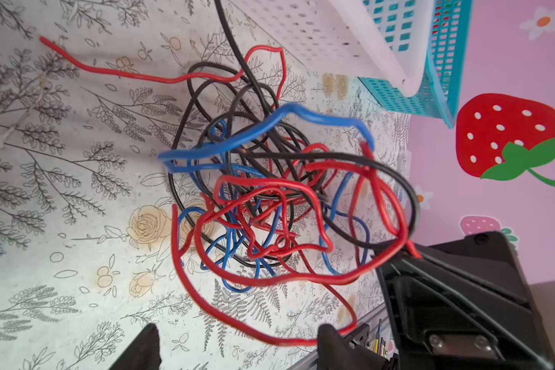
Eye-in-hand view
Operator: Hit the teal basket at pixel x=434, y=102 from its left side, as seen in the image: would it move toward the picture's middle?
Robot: no
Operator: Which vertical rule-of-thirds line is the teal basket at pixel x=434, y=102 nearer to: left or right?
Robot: right
